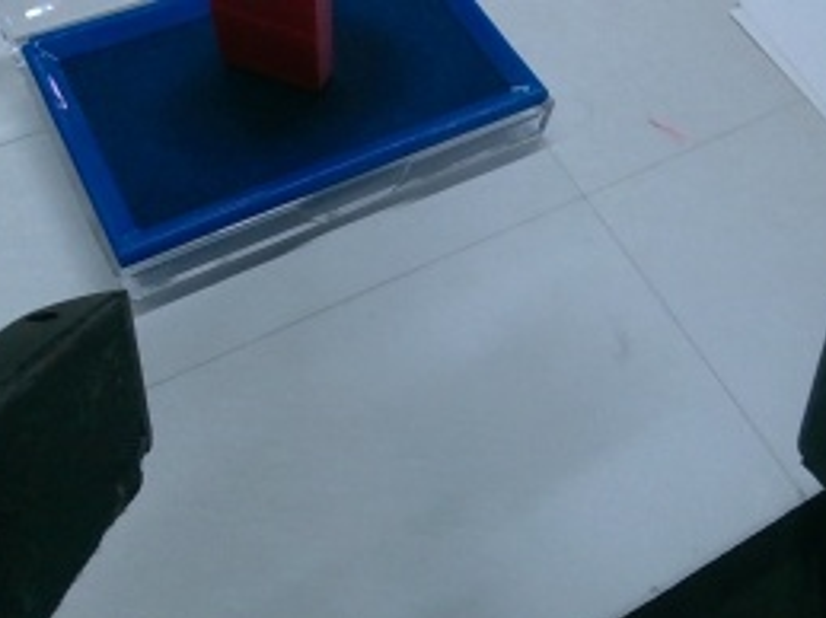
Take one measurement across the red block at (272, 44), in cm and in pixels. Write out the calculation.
Actual size ≈ 3.3 cm
Opposite edges: (221, 44), (333, 44)
Size in pixels = 333 − 221 = 112 px
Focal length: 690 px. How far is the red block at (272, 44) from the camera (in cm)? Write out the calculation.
Depth = focal length × actual size / size in pixels = 690 × 3.3 / 112 = 20.3 cm
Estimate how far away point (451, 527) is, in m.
0.171
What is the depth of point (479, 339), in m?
0.191
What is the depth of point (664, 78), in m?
0.235
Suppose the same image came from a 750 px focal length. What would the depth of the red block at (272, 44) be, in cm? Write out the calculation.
Depth = focal length × actual size / size in pixels = 750 × 3.3 / 112 = 22.1 cm
